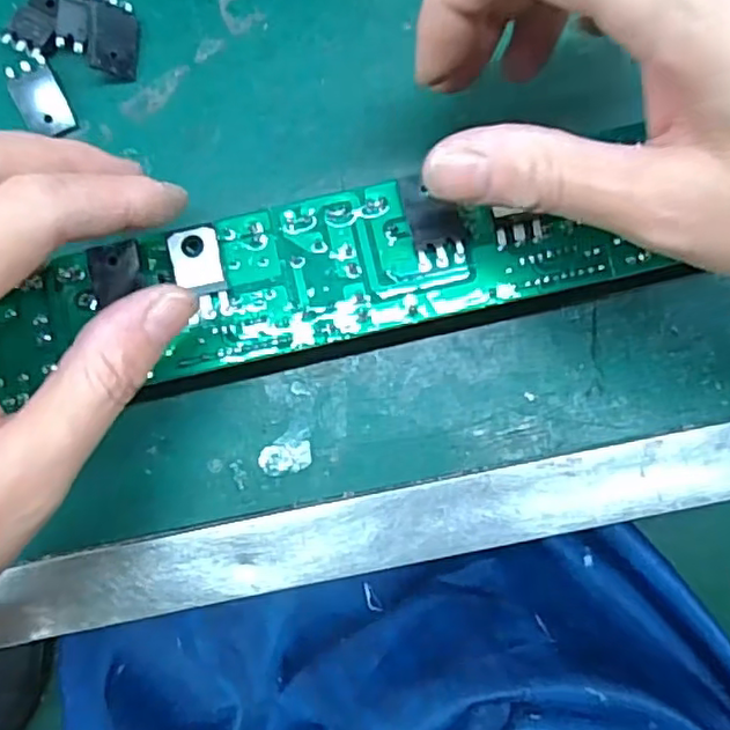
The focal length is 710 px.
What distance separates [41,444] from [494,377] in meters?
0.143

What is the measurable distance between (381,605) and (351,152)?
0.214 metres

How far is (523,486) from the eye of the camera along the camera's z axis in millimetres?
229

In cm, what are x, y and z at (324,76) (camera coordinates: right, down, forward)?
(-1.4, -9.9, 24.5)

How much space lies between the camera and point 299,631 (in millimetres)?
341

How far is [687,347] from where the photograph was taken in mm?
239

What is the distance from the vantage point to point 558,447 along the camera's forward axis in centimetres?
23.6

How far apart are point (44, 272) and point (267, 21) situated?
0.116 metres

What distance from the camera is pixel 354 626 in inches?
13.30

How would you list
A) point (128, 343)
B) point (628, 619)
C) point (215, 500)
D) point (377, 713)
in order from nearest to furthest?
1. point (128, 343)
2. point (215, 500)
3. point (377, 713)
4. point (628, 619)

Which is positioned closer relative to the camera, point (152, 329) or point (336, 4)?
point (152, 329)

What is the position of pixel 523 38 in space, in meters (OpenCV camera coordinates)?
(0.045, -0.092, 0.204)

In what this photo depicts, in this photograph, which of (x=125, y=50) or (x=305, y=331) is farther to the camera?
(x=125, y=50)

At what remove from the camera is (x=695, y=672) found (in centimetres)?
36.5

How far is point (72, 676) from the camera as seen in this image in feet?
1.212

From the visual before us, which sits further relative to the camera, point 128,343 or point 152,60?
point 152,60

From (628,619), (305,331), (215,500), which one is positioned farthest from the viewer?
(628,619)

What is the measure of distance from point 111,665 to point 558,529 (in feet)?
0.858

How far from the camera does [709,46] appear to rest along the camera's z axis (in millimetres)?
139

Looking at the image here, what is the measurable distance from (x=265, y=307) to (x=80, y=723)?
287mm

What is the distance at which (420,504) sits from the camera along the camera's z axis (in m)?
0.230

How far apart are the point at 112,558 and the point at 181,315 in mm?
100

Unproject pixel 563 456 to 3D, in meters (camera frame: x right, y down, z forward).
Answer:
(0.064, 0.030, 0.231)
